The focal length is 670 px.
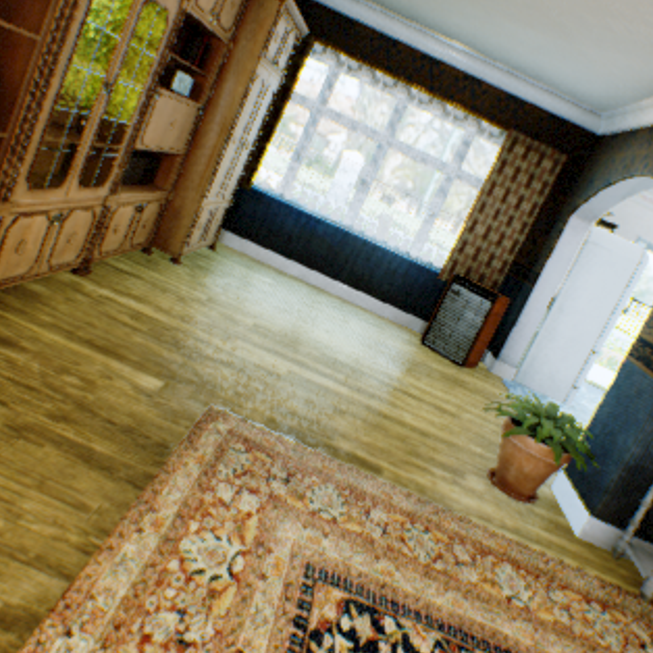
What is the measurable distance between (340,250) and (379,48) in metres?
2.36

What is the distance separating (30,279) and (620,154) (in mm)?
5477

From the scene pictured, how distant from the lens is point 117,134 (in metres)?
4.58

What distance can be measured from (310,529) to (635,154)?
499cm

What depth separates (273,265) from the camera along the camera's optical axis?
319 inches

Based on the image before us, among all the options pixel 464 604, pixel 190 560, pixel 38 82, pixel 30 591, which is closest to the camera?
pixel 30 591

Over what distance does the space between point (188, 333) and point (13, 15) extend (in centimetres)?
220

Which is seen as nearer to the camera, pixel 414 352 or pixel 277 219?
pixel 414 352

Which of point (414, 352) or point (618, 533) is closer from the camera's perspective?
point (618, 533)

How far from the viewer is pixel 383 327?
757 centimetres

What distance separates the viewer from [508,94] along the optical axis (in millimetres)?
7443

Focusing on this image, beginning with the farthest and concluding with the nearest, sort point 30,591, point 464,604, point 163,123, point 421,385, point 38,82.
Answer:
point 421,385
point 163,123
point 38,82
point 464,604
point 30,591

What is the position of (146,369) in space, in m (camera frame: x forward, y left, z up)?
(3.84, 1.01, -0.23)

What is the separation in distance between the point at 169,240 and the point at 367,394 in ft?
8.08

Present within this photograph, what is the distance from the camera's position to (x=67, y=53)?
3.36 m

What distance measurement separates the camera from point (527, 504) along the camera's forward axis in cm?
436

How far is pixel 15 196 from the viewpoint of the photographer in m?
3.53

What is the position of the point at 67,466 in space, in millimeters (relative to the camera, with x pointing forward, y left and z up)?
(2684, 1003, -540)

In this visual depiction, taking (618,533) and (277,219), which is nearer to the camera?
(618,533)

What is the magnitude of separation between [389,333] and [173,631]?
5521 millimetres

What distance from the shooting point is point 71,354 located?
3.61 metres

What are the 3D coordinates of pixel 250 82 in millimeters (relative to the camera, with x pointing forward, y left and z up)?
(5848, 658, 2179)

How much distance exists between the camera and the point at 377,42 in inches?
293
